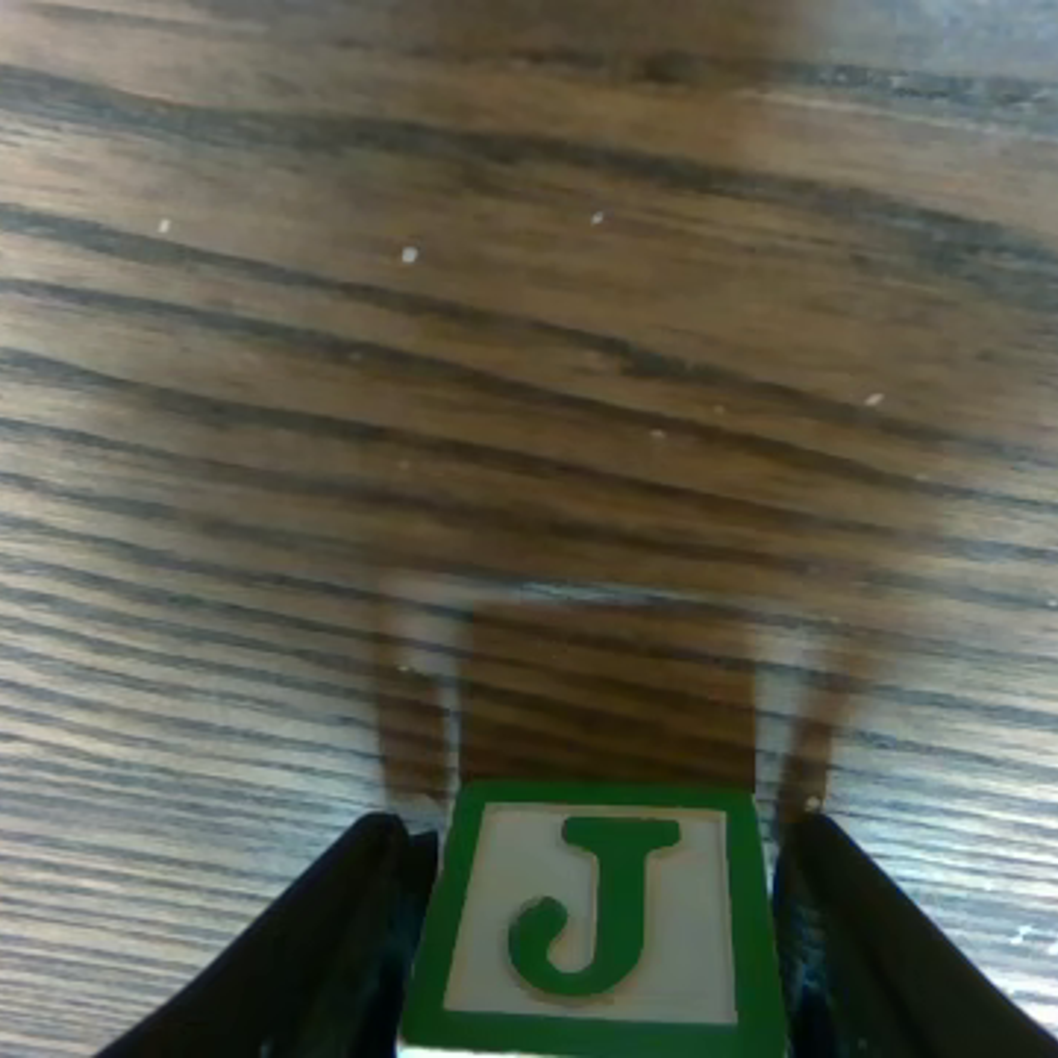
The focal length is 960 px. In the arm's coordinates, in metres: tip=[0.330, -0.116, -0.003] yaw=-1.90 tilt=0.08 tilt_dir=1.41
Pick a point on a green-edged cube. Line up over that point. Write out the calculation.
Green-edged cube: at (598, 953)
Spot straight below the gripper: (565, 830)
Error right in the image ≈ 0.004 m
Error up in the image ≈ 0.006 m, after correcting for the viewing angle (in raw pixels, the point is below the landing spot)
Image right, in the arm's axes = (cos(yaw), sin(yaw)) = (cos(-1.90), sin(-1.90)) = (-0.323, -0.946)
Image up, in the arm's axes = (-sin(yaw), cos(yaw)) = (0.946, -0.323)
Move = error right × image right + error up × image up = 0.004 × (-0.323, -0.946) + 0.006 × (0.946, -0.323) = (0.004, -0.006) m
Target = tip + move = (0.330, -0.116) + (0.004, -0.006) = (0.334, -0.122) m
Distance to move = √(0.004² + (-0.006)²) = 0.007 m
Lined up to begin with (within 0.02 m)? 0.007 < 0.02, so yes
